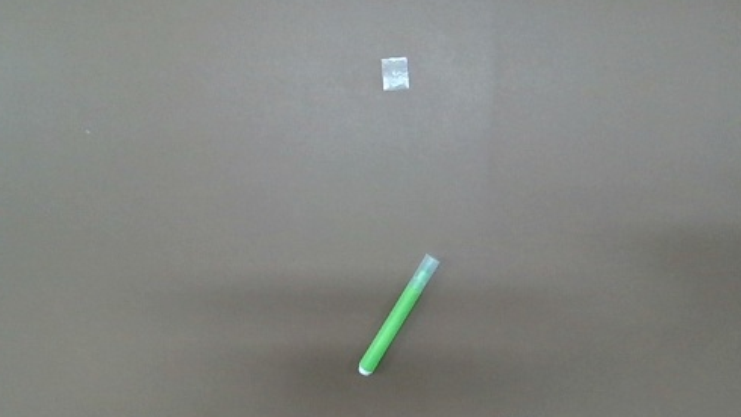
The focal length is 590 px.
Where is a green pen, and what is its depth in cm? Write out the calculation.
Position in the image: (411, 295)
Edge pixels: (362, 374), (434, 257)
Span in pixels = sqrt((434 - 362)^2 + (374 - 257)^2) = 137 px
Physical span: about 13.2 cm
Depth = focal length * physical span / span in pixels = 590 * 13.2 / 137 = 56.8 cm
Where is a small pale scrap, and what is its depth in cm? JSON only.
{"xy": [393, 67], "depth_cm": 54.6}
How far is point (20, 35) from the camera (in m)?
0.558
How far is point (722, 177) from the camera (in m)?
0.542
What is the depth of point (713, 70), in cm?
53.4
